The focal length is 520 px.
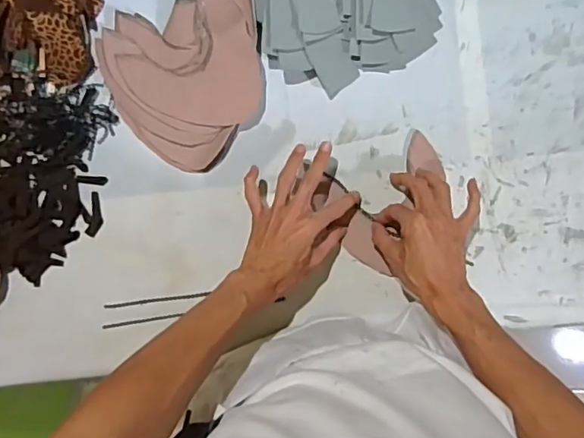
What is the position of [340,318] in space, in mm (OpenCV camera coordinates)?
(59, 117, 622)

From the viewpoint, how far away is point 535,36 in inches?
24.60

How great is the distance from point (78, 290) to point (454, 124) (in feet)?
1.726

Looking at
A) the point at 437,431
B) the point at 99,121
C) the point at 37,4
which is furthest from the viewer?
the point at 99,121

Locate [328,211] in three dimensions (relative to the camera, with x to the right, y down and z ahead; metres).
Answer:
(0.044, -0.010, 0.603)

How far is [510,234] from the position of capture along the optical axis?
63.5 centimetres

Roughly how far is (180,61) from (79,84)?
13.8 centimetres

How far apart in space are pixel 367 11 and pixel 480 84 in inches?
6.61

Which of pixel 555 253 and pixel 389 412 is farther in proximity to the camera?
pixel 555 253

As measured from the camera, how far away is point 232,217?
0.677m

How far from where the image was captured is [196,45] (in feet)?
2.141

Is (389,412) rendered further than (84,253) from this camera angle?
No

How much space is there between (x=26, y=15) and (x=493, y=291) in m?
0.649

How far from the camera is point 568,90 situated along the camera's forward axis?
0.623 meters

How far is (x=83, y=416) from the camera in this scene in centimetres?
37.6

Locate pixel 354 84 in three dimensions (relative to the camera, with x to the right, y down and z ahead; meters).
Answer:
(0.080, -0.171, 0.649)

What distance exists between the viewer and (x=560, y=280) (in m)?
0.625

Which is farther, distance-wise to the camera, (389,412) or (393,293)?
(393,293)

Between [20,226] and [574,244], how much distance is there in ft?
2.269

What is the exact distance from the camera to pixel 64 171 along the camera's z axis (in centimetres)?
69.1

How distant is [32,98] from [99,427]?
476 mm

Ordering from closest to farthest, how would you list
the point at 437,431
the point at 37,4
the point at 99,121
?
the point at 437,431, the point at 37,4, the point at 99,121

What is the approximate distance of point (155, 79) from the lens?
66.2 centimetres
